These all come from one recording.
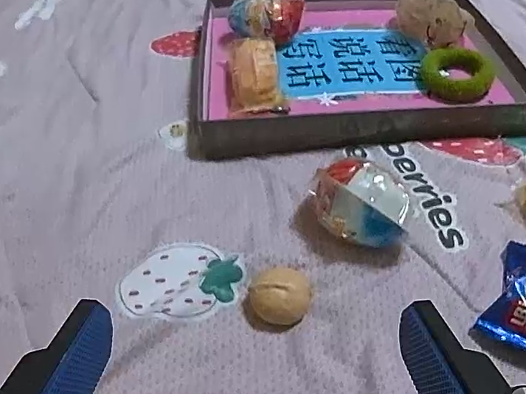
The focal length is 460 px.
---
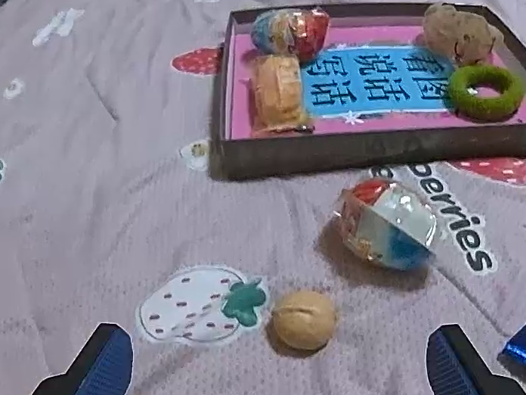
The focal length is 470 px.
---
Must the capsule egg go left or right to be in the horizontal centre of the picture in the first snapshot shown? Left.
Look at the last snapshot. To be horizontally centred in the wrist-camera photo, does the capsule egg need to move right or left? Left.
